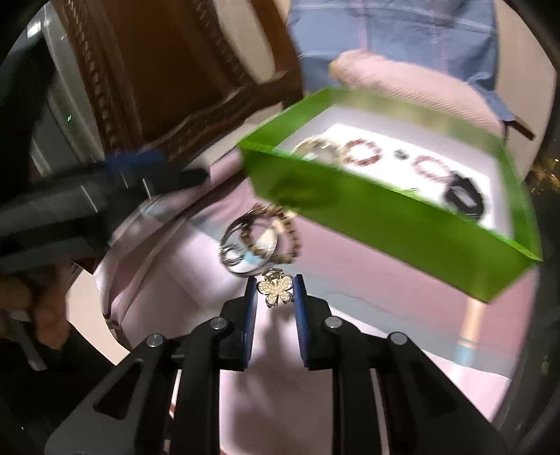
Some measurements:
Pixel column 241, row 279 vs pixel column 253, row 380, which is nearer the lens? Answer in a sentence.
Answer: Pixel column 253, row 380 is nearer the lens.
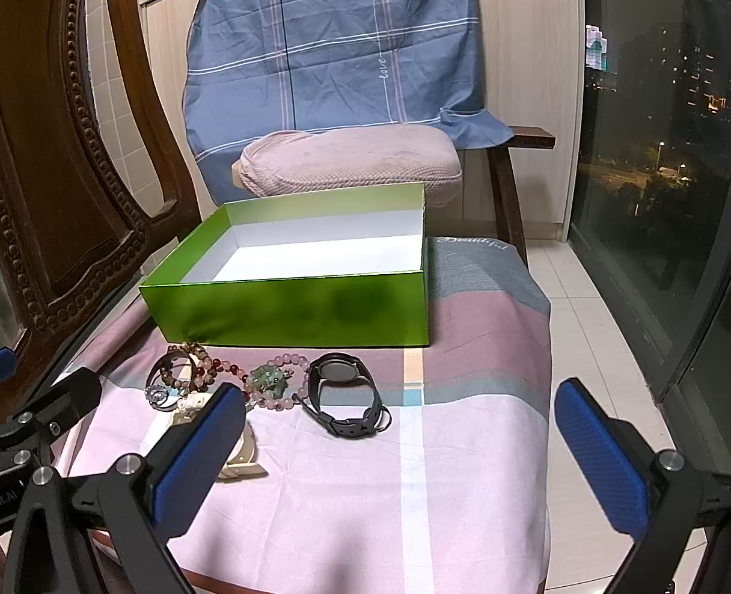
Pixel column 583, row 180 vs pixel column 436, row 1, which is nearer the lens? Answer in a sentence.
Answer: Pixel column 436, row 1 is nearer the lens.
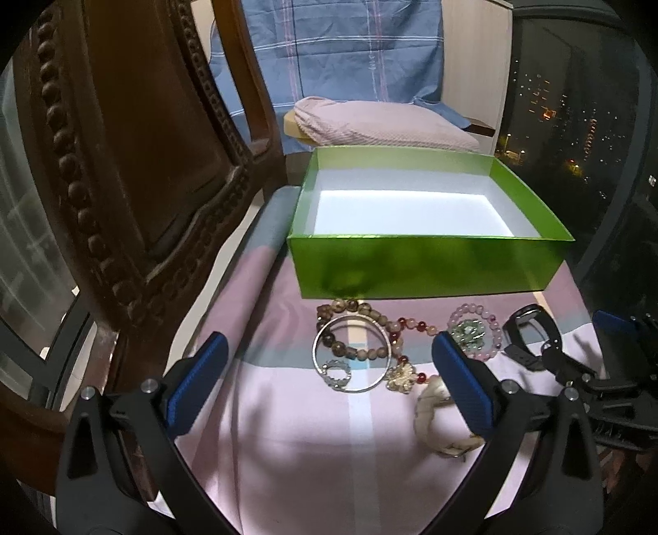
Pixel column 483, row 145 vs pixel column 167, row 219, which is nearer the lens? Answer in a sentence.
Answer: Pixel column 167, row 219 is nearer the lens.
